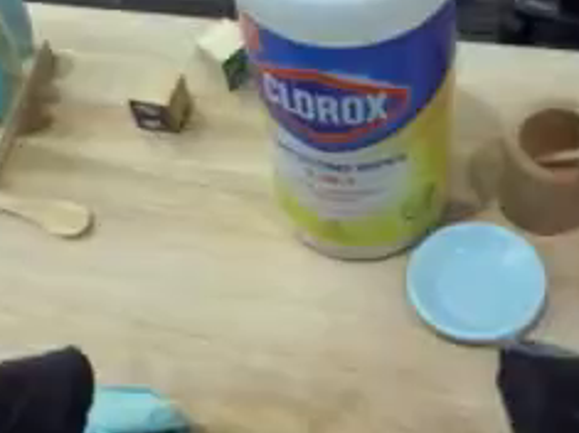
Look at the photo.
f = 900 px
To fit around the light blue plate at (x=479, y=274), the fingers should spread 0.079 metres.
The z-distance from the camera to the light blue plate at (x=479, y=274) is 0.529 metres.
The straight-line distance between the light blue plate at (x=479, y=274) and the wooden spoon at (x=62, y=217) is 0.270 metres.
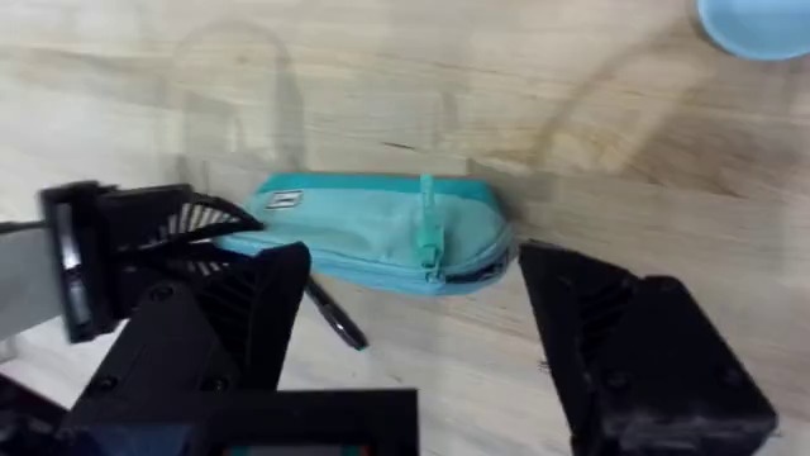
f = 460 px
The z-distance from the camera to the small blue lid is 0.259 metres.
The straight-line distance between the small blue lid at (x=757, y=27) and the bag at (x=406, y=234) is 0.234 metres.
